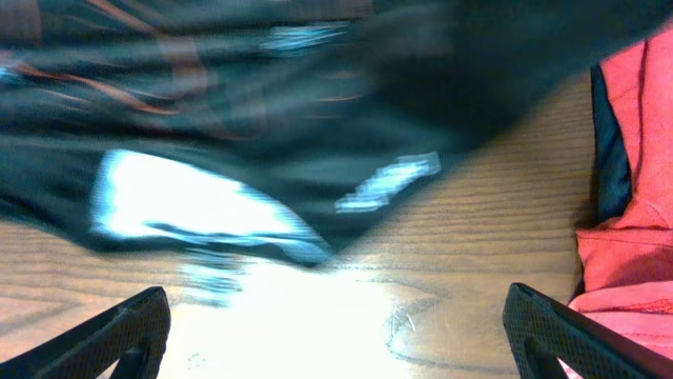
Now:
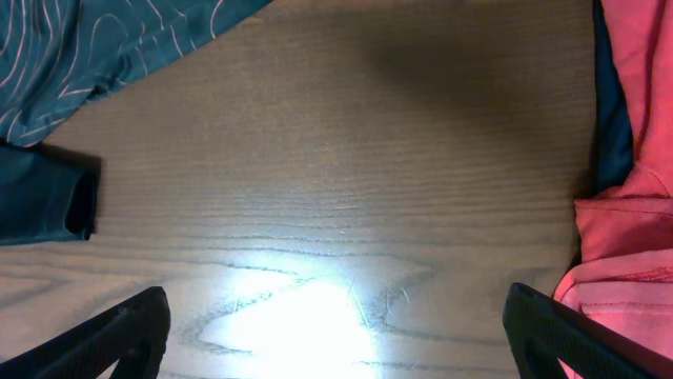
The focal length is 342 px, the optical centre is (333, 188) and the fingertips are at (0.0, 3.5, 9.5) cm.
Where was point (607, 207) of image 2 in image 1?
[608, 238]
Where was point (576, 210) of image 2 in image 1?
[578, 239]
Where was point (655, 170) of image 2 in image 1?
[653, 202]
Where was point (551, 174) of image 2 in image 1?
[553, 203]
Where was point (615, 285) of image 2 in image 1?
[619, 316]
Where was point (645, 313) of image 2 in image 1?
[650, 344]
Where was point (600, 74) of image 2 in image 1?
[597, 108]
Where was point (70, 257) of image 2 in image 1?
[83, 280]
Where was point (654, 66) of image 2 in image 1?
[644, 103]
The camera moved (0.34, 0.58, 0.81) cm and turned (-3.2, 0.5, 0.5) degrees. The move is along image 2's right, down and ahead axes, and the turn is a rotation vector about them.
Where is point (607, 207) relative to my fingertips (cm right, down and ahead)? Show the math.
Same point in image 1: (608, 238)
Lens distortion: small
Corrected for the turn = (608, 238) rotated by (3.2, -0.5, -0.5) degrees = (602, 216)
Disparity in y = 216 - 207 = 9 px, too small to triangulate
Depth by eye ≈ 20.3 cm
Right of the camera ≈ 16.5 cm
Down from the camera ≈ 1.2 cm
Offset = (right, down, depth) - fingertips = (16.5, 1.2, 20.3) - (0.0, 3.5, 9.5) = (16.5, -2.3, 10.8) cm
If I closed now, would that point be between the fingertips? no
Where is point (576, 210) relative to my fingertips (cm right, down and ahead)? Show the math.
Same point in image 1: (578, 239)
Lens distortion: small
Corrected for the turn = (578, 239) rotated by (3.2, -0.5, -0.5) degrees = (572, 217)
Disparity in y = 217 - 210 = 7 px, too small to triangulate
Depth by eye ≈ 21.7 cm
Right of the camera ≈ 15.6 cm
Down from the camera ≈ 1.4 cm
Offset = (right, down, depth) - fingertips = (15.6, 1.4, 21.7) - (0.0, 3.5, 9.5) = (15.6, -2.1, 12.2) cm
If I closed now, would that point be between the fingertips? no
